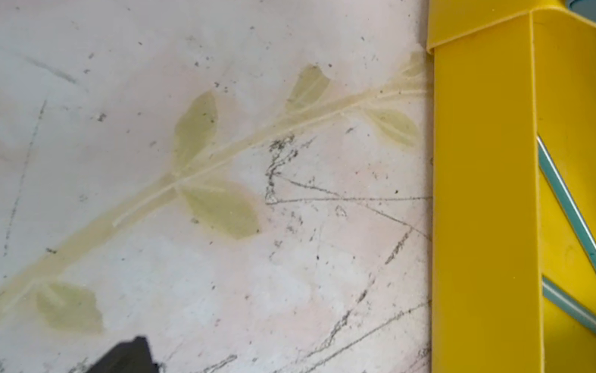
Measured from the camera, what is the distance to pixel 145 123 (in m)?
0.18

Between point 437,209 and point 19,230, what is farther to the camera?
point 437,209

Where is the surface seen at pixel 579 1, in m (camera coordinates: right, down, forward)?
(0.093, -0.056, 0.148)

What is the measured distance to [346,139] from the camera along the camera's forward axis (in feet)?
0.68

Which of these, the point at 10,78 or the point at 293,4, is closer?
the point at 10,78

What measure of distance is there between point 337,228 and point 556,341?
135 mm

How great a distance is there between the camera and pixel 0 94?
0.534 ft

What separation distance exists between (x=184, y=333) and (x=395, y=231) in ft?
0.28

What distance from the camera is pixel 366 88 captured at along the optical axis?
8.39 inches

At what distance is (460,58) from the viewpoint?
199 mm

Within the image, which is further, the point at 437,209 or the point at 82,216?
the point at 437,209

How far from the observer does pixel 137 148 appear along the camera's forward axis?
17.7 centimetres

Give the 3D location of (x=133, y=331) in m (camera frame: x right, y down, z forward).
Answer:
(-0.047, 0.039, 0.179)

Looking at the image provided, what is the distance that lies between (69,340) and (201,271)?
0.04 m

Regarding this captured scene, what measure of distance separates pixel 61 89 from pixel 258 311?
93 mm

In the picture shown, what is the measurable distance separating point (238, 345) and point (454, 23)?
0.14 meters

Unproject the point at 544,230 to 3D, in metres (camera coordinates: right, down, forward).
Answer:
(0.125, 0.021, 0.248)

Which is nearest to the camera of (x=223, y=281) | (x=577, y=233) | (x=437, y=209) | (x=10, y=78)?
(x=10, y=78)

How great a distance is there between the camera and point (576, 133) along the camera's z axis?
0.852ft

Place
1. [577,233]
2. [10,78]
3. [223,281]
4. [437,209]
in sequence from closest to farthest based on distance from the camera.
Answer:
[10,78]
[223,281]
[437,209]
[577,233]

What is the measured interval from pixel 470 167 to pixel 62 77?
0.14 metres

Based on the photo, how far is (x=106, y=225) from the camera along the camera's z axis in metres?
0.17

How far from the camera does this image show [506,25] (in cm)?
17.7
